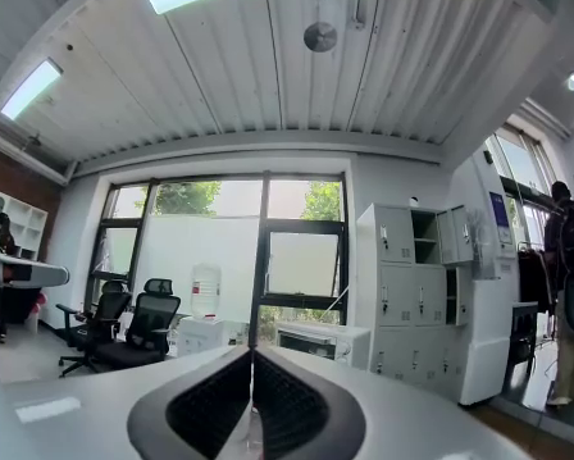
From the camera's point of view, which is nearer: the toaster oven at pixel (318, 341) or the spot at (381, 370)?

The toaster oven at pixel (318, 341)

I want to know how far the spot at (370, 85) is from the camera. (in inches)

59.4 in

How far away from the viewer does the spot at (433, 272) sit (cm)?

129.2 cm

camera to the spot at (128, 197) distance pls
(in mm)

2392 mm

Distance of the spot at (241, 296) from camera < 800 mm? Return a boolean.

False

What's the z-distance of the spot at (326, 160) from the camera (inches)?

83.3 in

